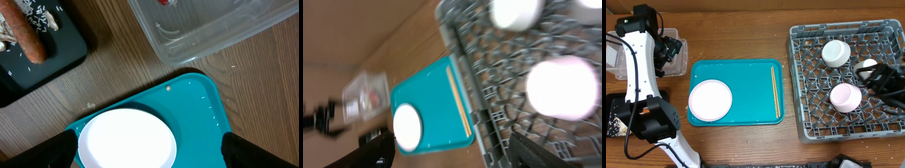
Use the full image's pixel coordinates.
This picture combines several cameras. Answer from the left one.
Operator: Which side would I find the orange sausage stick @ column 25, row 32 on relative to my fingers, left or right?
Robot: Left
Operator: Which side would I find the black tray @ column 61, row 51 on relative to my fingers, left or right?
Robot: Left
Operator: Would the black tray @ column 61, row 51 remain out ahead of the end effector after it moves 70 millimetres forward?
Robot: Yes
Operator: How much more must the gripper move forward for its fingers to be level with the orange sausage stick @ column 25, row 32? Roughly is fine. Don't use digits.
Robot: One hundred fifty-three millimetres
